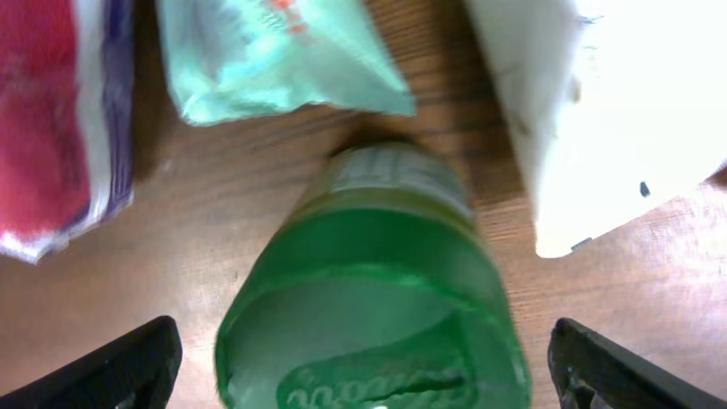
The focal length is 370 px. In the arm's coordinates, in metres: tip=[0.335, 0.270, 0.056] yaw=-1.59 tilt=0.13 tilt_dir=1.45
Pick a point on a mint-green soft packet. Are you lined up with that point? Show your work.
Mint-green soft packet: pixel (266, 56)
Spot straight below the gripper: (359, 338)
Gap right in the image ≈ -0.027 m
Gap up in the image ≈ 0.067 m
Image right, in the arm's axes = (cos(yaw), sin(yaw)) = (cos(-1.59), sin(-1.59)) = (-0.019, -1.000)
Image up, in the arm's axes = (-sin(yaw), cos(yaw)) = (1.000, -0.019)
Move = gap right × image right + gap up × image up = -0.027 × (-0.019, -1.000) + 0.067 × (1.000, -0.019) = (0.068, 0.026) m
Target = tip + move = (0.335, 0.270) + (0.068, 0.026) = (0.403, 0.296) m
Length of the move = √(0.068² + 0.026²) = 0.073 m
Lined up (within 0.02 m)? 0.073 ≥ 0.02, so no
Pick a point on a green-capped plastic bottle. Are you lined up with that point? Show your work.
Green-capped plastic bottle: pixel (367, 327)
Spot straight below the gripper: (359, 338)
Gap right in the image ≈ 0.004 m
Gap up in the image ≈ 0.018 m
Image right, in the arm's axes = (cos(yaw), sin(yaw)) = (cos(-1.59), sin(-1.59)) = (-0.019, -1.000)
Image up, in the arm's axes = (-sin(yaw), cos(yaw)) = (1.000, -0.019)
Move = gap right × image right + gap up × image up = 0.004 × (-0.019, -1.000) + 0.018 × (1.000, -0.019) = (0.018, -0.004) m
Target = tip + move = (0.335, 0.270) + (0.018, -0.004) = (0.353, 0.266) m
Length of the move = √(0.018² + (-0.004)²) = 0.018 m
Lined up (within 0.02 m)? 0.018 < 0.02, so yes
